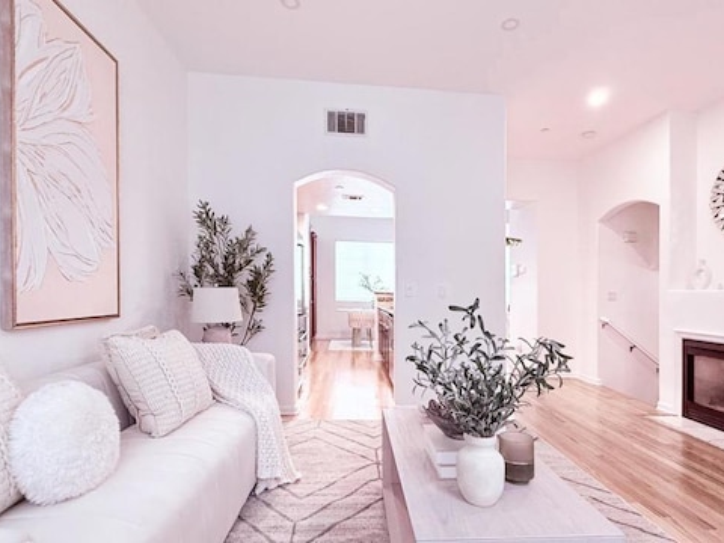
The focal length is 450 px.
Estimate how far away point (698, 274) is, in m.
4.11
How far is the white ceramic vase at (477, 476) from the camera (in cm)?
131.0
